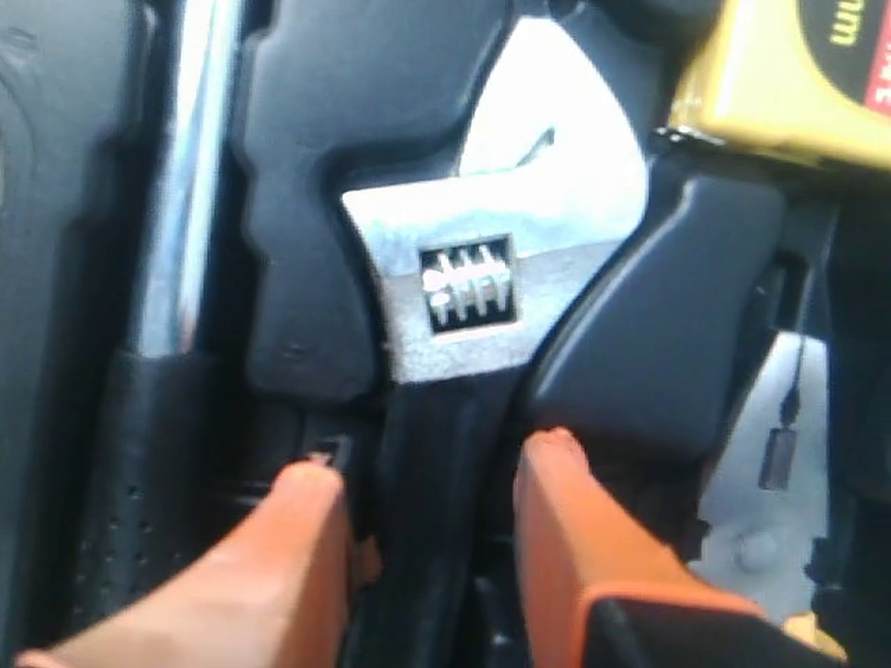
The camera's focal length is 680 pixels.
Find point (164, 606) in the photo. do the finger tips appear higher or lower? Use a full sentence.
The finger tips are higher in the photo.
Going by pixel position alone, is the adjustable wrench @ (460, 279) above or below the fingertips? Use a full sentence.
The adjustable wrench @ (460, 279) appears above the fingertips in the picture.
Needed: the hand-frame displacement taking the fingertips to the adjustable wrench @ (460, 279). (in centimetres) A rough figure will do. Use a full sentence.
I can touch the adjustable wrench @ (460, 279) with my fingertips by moving 0 centimeters right, 4 centimeters up and 0 centimeters back.
